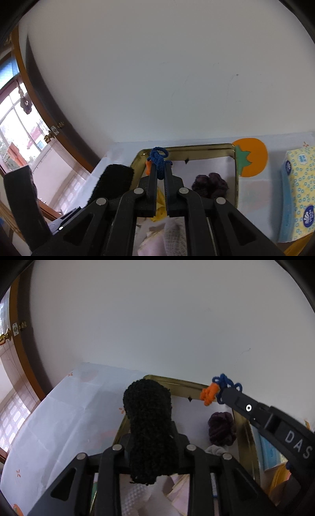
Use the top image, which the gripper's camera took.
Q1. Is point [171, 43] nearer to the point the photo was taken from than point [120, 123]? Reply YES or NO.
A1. YES

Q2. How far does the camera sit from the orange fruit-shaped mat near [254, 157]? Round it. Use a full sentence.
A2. The depth of the orange fruit-shaped mat near [254, 157] is 7 in.

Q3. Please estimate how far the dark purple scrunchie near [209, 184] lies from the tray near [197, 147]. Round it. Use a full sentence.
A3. The segment joining the dark purple scrunchie near [209, 184] and the tray near [197, 147] has a length of 3 in.

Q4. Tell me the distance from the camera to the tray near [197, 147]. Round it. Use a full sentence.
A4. The estimated depth of the tray near [197, 147] from the camera is 8 in.

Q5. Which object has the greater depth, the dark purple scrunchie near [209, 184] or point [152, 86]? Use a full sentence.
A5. Comparing the dark purple scrunchie near [209, 184] with point [152, 86], the object at greater depth is point [152, 86].

